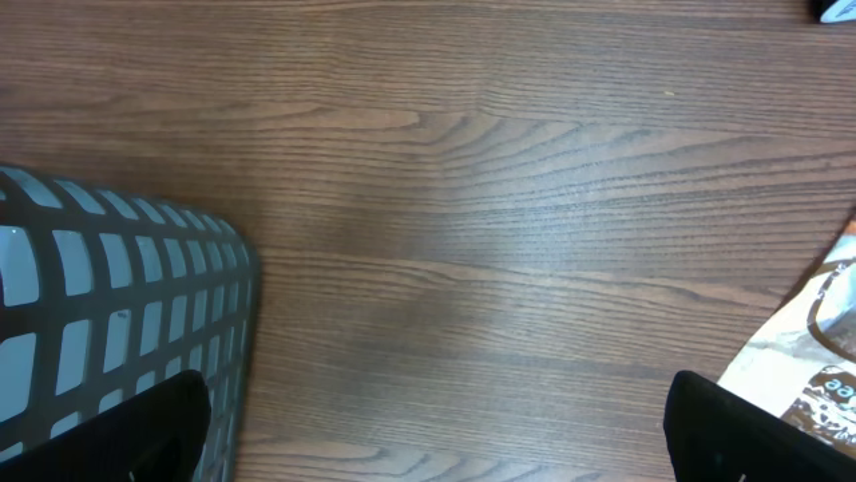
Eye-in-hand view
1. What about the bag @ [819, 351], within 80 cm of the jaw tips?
yep
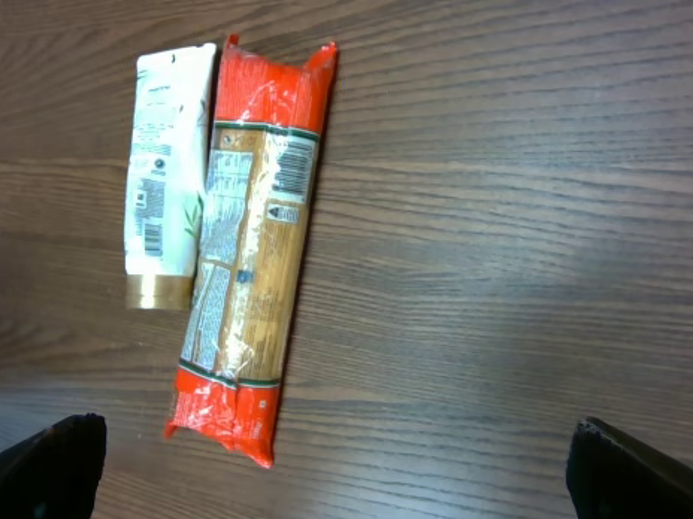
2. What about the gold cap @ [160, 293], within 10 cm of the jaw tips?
nope
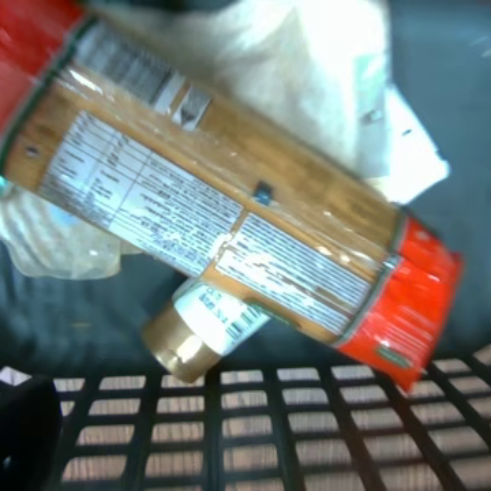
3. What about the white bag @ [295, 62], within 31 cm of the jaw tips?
yep
